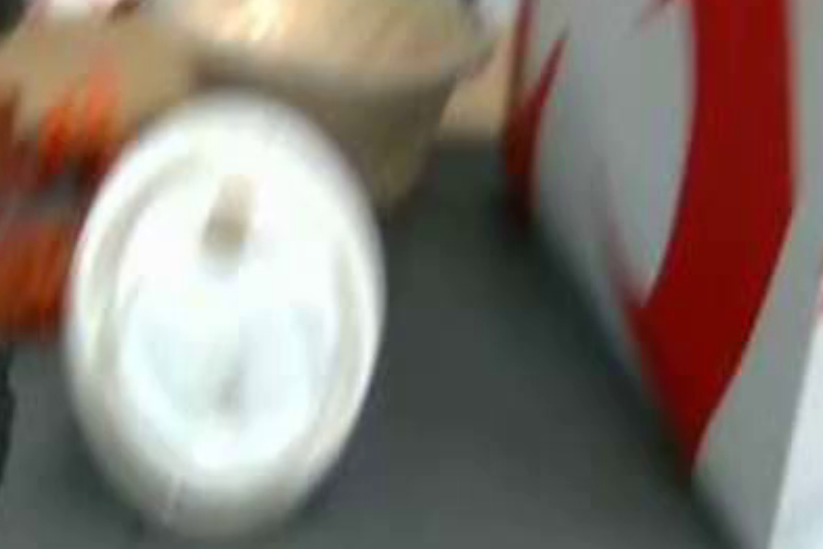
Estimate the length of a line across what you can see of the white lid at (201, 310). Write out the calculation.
True span ≈ 9.1 cm
Opposite edges: (70, 277), (376, 354)
Span in the image = sqrt((376 - 70)^2 + (354 - 277)^2) = 316 px
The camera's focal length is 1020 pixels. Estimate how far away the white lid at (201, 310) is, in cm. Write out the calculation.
Distance from the camera = focal length * true span / span in the image = 1020 * 9.1 / 316 = 29.4 cm
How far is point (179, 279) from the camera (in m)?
0.292
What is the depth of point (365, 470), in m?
0.332
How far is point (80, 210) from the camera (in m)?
0.460
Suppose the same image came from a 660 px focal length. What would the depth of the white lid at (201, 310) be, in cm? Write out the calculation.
Distance from the camera = focal length * true span / span in the image = 660 * 9.1 / 316 = 19.0 cm
